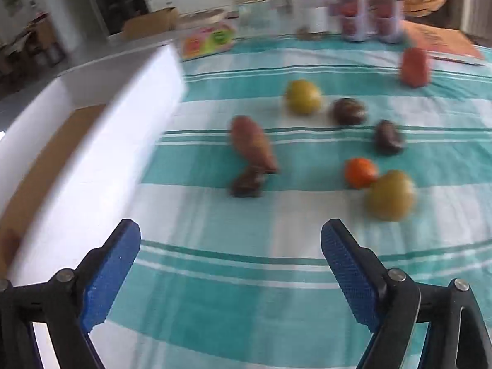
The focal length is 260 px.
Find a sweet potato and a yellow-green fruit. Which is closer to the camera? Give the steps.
Sweet potato: at (249, 139), depth ≈ 27.8 cm
Yellow-green fruit: at (391, 194), depth ≈ 18.7 cm
Compare the depths: 18.7 < 27.8
Closer: yellow-green fruit
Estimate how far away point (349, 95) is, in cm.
34.1
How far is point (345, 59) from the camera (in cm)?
41.7
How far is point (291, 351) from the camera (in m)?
0.146
